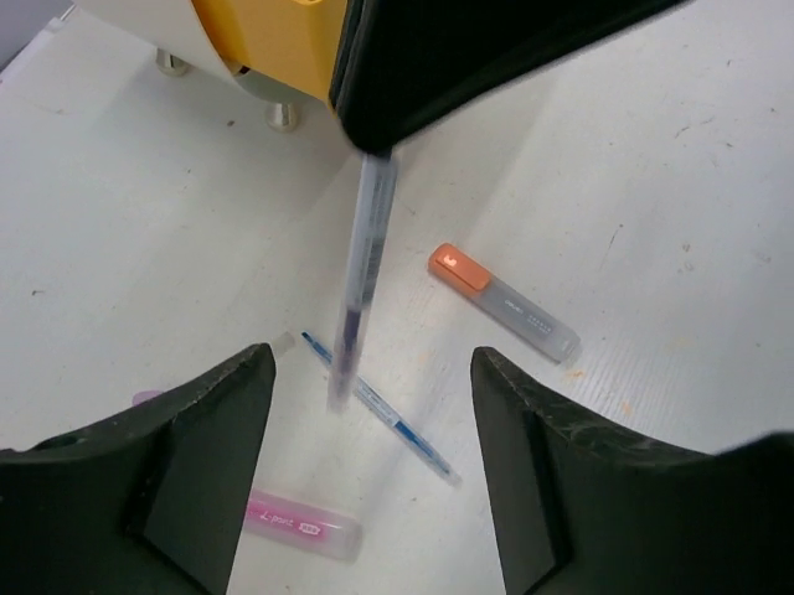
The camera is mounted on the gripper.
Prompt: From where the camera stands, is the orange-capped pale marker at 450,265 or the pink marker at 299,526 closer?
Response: pink marker

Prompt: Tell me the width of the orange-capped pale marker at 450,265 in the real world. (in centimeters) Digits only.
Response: 2.3

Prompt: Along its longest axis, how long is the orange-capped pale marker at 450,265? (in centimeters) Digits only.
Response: 11.8

